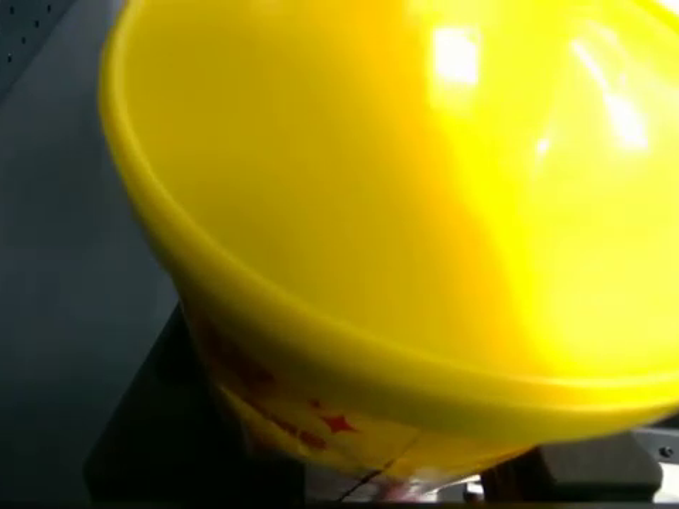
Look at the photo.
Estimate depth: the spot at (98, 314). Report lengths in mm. ~250mm
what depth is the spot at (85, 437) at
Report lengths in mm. ~216mm
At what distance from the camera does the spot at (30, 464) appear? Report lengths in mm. ~205mm
